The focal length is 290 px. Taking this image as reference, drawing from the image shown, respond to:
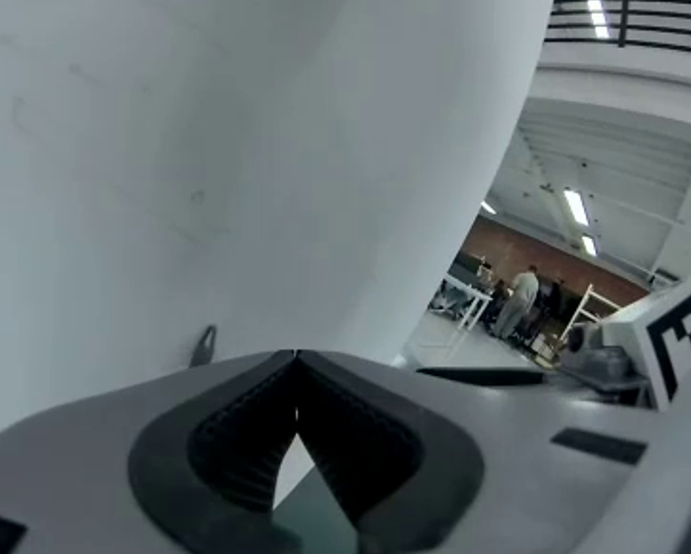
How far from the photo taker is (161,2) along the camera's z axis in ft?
0.403

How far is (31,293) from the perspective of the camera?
171 millimetres

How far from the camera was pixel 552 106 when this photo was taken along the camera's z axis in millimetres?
1844

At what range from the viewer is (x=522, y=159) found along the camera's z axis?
10.350 feet

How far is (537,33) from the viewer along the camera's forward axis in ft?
1.180

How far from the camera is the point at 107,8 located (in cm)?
10.4

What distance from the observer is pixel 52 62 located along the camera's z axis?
4.05 inches

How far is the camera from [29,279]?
0.166 metres
